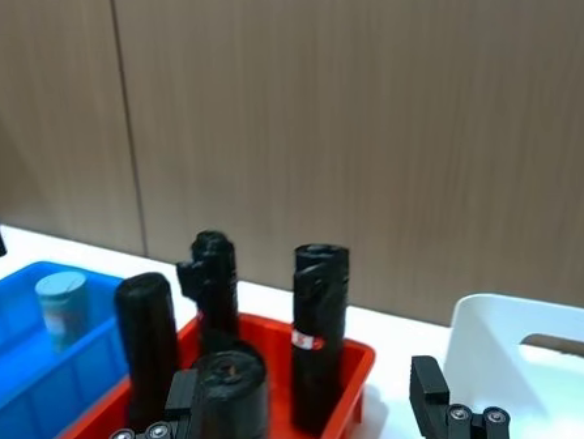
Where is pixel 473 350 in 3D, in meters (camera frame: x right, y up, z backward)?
(0.161, -0.116, -0.454)

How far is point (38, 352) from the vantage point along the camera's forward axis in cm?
56.2

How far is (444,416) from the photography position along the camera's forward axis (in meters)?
0.140

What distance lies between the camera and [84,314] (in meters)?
0.539

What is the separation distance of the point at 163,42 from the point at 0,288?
13.28 inches

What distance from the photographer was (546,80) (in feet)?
1.530

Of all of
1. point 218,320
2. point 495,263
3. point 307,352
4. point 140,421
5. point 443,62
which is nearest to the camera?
point 140,421

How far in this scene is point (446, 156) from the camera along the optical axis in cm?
53.1

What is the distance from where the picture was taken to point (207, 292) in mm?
446

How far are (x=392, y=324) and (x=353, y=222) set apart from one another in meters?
0.131

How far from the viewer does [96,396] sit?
490 millimetres

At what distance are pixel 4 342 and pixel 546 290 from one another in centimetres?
59.0

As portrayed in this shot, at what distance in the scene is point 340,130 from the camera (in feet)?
1.867

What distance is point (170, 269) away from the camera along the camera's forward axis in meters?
0.736

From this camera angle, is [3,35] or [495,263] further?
[3,35]

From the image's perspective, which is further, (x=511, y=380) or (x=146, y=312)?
(x=511, y=380)

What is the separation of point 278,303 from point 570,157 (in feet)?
1.207

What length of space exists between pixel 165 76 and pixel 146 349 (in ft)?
1.274

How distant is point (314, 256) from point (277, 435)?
167mm

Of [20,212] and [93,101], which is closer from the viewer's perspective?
[93,101]

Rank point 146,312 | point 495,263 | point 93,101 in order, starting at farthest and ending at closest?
point 93,101
point 495,263
point 146,312

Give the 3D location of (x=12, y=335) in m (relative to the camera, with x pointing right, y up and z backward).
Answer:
(-0.314, -0.130, -0.576)

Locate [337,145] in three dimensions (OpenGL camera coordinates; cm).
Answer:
(5.1, 8.3, -57.7)
